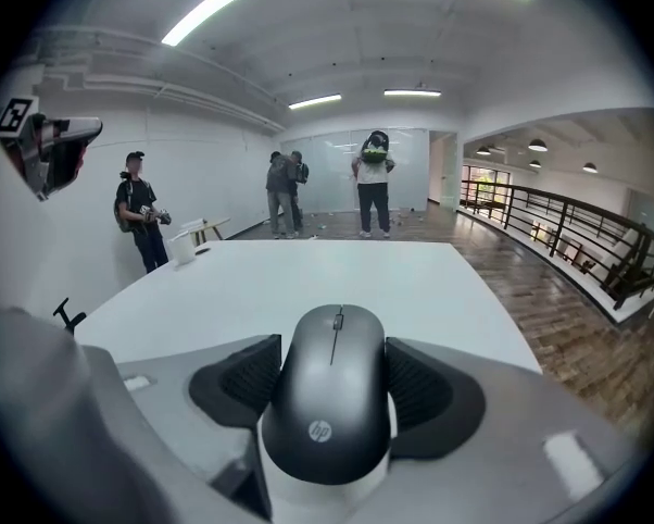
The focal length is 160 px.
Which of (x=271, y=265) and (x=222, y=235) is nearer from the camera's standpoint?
(x=271, y=265)

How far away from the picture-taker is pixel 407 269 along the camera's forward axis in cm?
27.6

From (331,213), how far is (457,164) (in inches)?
141.55

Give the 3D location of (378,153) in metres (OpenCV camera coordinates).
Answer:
(0.614, -1.309, 1.712)

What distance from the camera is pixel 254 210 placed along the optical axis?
3660mm

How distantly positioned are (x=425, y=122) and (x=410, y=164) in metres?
1.159

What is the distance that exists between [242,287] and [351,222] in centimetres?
323.7

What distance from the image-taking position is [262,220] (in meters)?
3.968

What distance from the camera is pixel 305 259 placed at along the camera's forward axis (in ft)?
1.153

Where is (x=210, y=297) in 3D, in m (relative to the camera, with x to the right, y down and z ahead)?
(-0.208, 0.063, 0.256)

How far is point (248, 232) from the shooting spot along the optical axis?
347.7 cm

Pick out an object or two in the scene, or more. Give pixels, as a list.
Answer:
- mouse (337, 394)

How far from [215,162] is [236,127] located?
1.044 meters

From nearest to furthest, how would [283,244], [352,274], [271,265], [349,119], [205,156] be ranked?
[352,274] → [271,265] → [283,244] → [205,156] → [349,119]

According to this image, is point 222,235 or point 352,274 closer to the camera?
point 352,274

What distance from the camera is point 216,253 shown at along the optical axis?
0.451 m

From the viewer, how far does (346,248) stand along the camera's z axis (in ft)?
1.247

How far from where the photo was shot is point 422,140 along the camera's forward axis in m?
3.054
